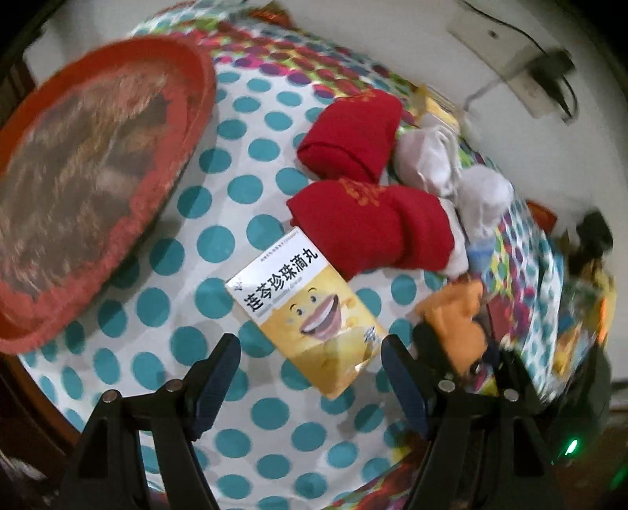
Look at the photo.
(1) Say how much deeper the surface at (348,68) sits than the surface at (289,121). Answer in a sentence.
Solution: Taking the surface at (289,121) as the reference, the surface at (348,68) is farther away by 40 mm.
(2) The surface at (437,427) and the surface at (242,266): which one is nearer to the camera? Answer in a sentence.
Solution: Of the surface at (437,427) and the surface at (242,266), the one in front from the camera's view is the surface at (437,427).
(3) How far is the surface at (169,147) from where the picture was taken? Answer in a sentence.
Solution: The distance from the camera to the surface at (169,147) comes out to 140 mm.
(4) Please report the distance between the lens and the surface at (345,337). Answer in a sentence.
Solution: The image puts the surface at (345,337) at a depth of 123 mm.
(5) How far is the surface at (424,321) from me, looking through this camera? Answer in a sentence.
Solution: In this image, the depth of the surface at (424,321) is roughly 156 mm.
(6) Give an estimate of the distance between the surface at (437,427) and the surface at (289,121). Answer in a sentence.
Solution: distance from the surface at (437,427) to the surface at (289,121) is roughly 218 mm
(7) Please give distance of the surface at (424,321) from the surface at (242,266). Answer in a sentence.
Solution: The Euclidean distance from the surface at (424,321) to the surface at (242,266) measures 130 mm.
